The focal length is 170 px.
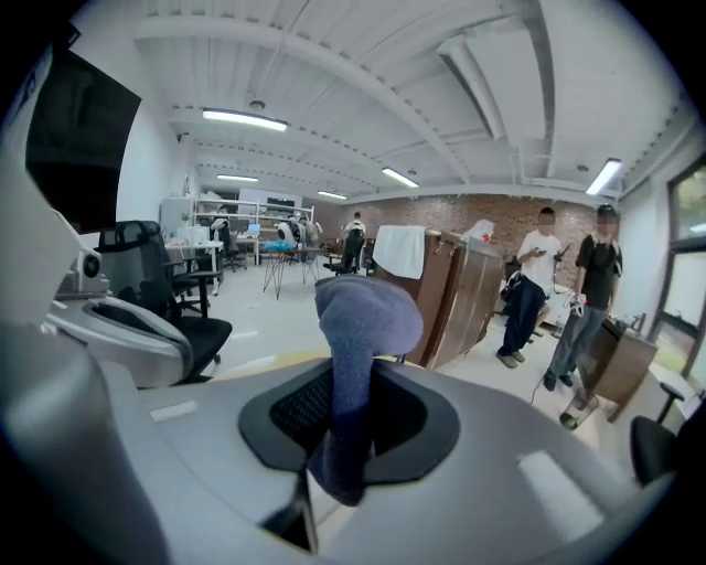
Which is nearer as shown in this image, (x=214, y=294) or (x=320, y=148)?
(x=214, y=294)

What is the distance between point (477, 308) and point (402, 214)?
169.89 inches

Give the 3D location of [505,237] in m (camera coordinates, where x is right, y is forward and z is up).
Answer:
(3.132, 2.688, 0.808)

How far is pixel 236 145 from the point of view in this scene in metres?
2.639

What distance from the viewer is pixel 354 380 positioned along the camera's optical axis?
8.6 cm

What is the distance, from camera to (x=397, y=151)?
9.424ft

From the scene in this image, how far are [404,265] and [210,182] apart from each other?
21.649ft

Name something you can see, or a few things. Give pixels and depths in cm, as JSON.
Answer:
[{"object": "cloth", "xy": [361, 319], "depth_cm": 9.6}]

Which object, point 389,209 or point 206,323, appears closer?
point 206,323

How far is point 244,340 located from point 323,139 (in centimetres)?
355.1

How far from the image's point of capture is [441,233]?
662mm

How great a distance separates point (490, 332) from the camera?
6.061 feet

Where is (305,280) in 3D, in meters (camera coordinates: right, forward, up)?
(-1.032, 3.384, -0.083)

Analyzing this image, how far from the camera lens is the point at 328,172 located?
4.353 meters

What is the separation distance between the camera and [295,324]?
177.4 centimetres

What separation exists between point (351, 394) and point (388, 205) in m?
5.722

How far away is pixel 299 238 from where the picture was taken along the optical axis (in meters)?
2.566

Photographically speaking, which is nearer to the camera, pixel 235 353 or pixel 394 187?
pixel 235 353
